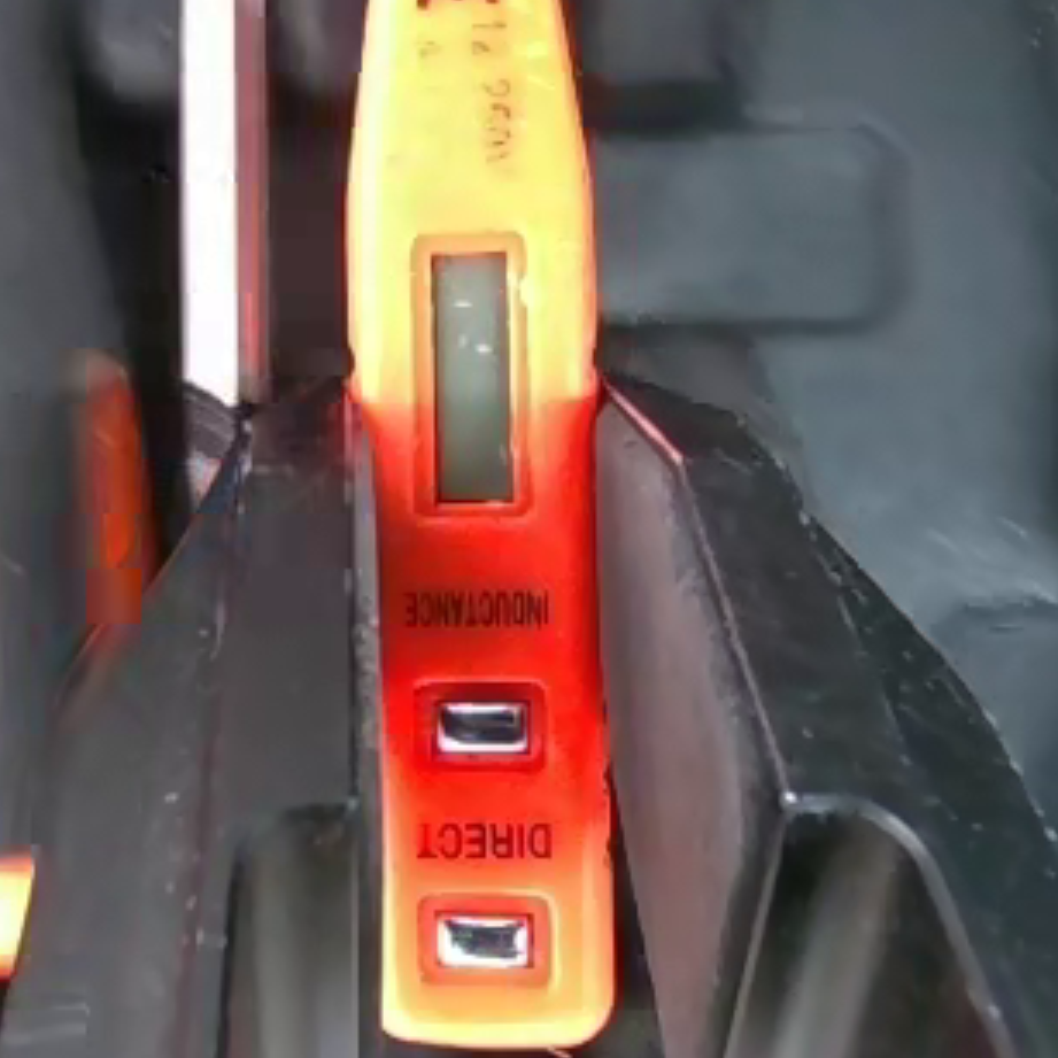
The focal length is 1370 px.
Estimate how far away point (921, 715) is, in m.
0.064
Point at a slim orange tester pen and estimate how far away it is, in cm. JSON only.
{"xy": [456, 384], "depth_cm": 9.1}
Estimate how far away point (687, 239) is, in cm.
11.7
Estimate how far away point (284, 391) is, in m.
0.104
